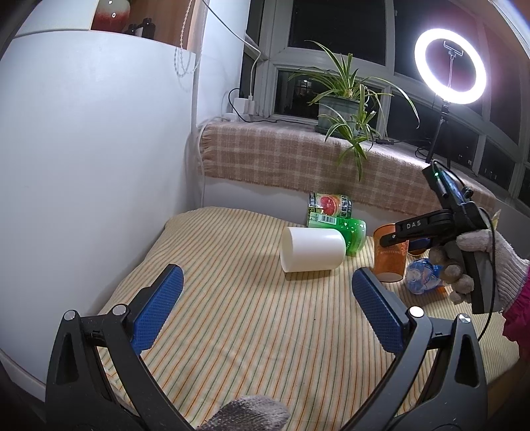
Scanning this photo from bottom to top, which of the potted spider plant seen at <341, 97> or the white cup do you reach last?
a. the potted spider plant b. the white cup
a. the potted spider plant
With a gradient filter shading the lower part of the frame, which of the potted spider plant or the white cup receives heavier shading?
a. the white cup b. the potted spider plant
a. the white cup
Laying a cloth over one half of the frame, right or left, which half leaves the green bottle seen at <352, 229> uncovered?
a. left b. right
a. left
